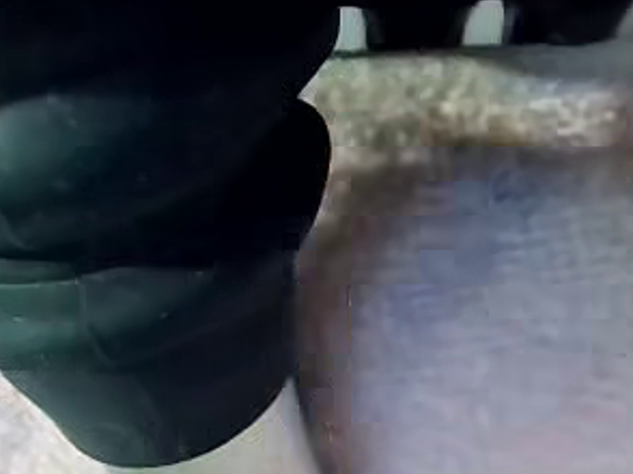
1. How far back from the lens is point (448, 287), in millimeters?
Estimated at 90 millimetres.
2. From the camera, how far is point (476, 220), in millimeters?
Approximately 90 millimetres.
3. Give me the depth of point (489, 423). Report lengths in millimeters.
About 90 millimetres from the camera.
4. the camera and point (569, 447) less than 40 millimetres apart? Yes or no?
No.
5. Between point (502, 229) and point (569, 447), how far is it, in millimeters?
32 millimetres
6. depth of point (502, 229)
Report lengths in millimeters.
Close to 89 millimetres.
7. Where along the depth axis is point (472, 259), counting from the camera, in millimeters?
Maybe 89 millimetres.
